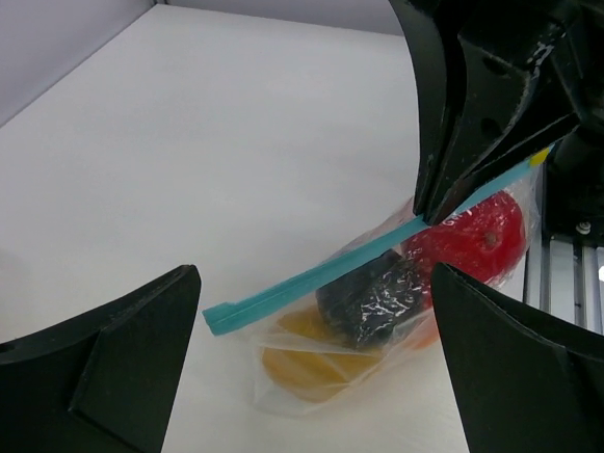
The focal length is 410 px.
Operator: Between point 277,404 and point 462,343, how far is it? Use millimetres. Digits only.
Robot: 248
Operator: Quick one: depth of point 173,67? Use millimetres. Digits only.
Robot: 651
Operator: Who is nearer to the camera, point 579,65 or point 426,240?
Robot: point 579,65
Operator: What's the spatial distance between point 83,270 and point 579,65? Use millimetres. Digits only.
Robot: 441
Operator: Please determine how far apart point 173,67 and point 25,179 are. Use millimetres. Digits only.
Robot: 279
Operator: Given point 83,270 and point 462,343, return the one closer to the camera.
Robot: point 462,343
